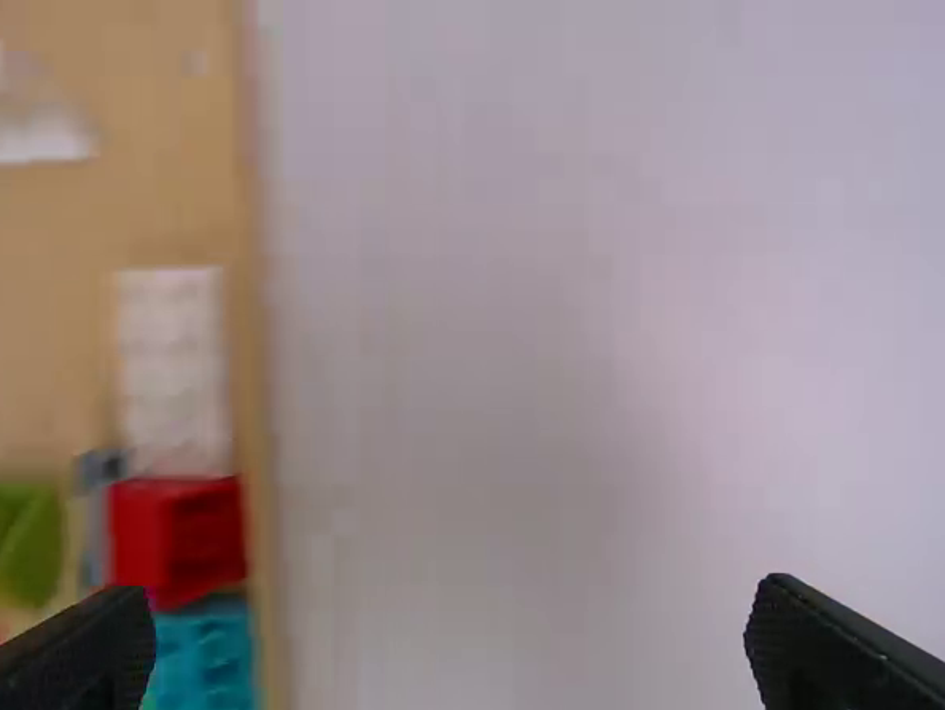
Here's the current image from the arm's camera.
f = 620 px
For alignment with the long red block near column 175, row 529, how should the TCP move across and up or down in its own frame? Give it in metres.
left by 0.076 m; down by 0.038 m
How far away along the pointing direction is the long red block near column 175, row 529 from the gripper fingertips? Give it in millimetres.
about 67 mm
